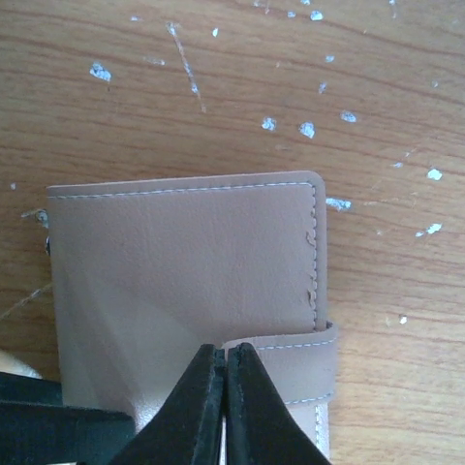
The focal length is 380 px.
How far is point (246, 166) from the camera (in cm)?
11.8
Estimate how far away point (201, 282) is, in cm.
10.1
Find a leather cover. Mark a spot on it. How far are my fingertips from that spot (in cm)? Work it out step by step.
Where the fingertips would meet: at (230, 359), depth ≈ 9.6 cm
Leather cover: at (170, 266), depth ≈ 10.0 cm
Ahead = object depth - fingertip depth = 10.0 - 9.6 = 0.4 cm
Right of the fingertips ≈ -1.6 cm
Down from the fingertips ≈ -2.3 cm
Straight-line distance = √(ahead² + right² + down²) = √(0.4² + (-1.6)² + (-2.3)²) = 2.8 cm
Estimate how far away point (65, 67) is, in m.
0.11
